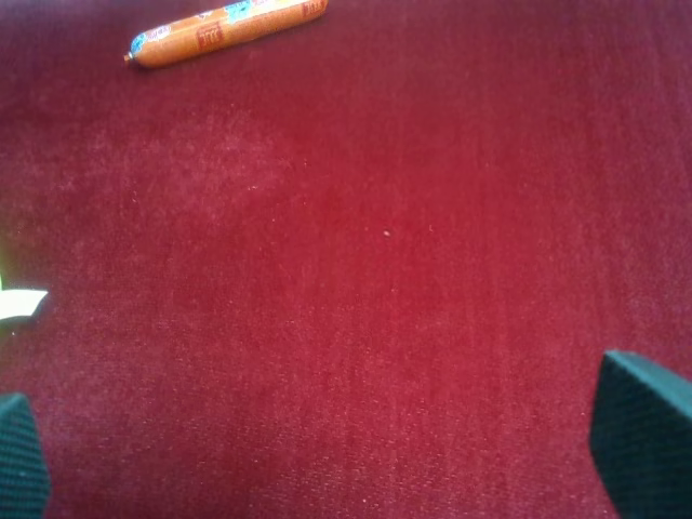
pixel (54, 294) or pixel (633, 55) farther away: pixel (633, 55)
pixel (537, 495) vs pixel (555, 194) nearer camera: pixel (537, 495)
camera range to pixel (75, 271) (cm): 44.5
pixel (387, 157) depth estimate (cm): 47.8
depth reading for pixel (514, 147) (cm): 47.2
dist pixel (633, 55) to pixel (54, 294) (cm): 45.4
